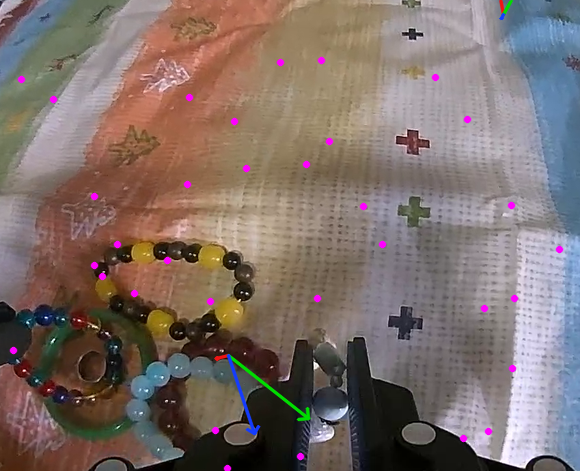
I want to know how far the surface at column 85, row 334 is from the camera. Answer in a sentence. From where the picture was taken, the surface at column 85, row 334 is about 21.3 centimetres away.
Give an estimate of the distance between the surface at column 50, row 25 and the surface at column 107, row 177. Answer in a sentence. The distance from the surface at column 50, row 25 to the surface at column 107, row 177 is 31.8 centimetres.
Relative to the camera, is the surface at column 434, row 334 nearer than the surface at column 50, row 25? yes
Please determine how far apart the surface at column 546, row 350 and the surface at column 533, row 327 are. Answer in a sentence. The real-world distance between the surface at column 546, row 350 and the surface at column 533, row 327 is approximately 1.3 centimetres.
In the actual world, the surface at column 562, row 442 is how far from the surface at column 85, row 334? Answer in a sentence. The surface at column 85, row 334 lies at a distance from the surface at column 562, row 442 of about 25.3 centimetres.
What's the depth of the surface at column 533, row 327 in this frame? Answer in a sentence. Measured from the camera, the surface at column 533, row 327 is 17.2 centimetres away.
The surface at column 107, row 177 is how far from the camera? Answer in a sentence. The image puts the surface at column 107, row 177 at a depth of 26.7 centimetres.
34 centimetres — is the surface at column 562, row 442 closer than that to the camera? yes
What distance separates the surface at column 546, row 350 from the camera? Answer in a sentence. The estimated depth of the surface at column 546, row 350 from the camera is 16.7 centimetres.
